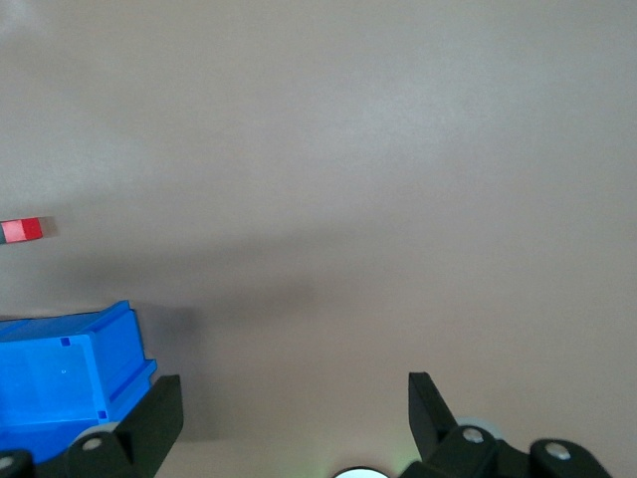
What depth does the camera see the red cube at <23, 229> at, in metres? 0.634 metres from the camera.
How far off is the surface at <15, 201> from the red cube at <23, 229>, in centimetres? My estimate is 6.5 centimetres.
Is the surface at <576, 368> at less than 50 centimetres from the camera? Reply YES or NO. NO
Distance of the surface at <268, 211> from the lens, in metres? I'd estimate 0.633 metres.
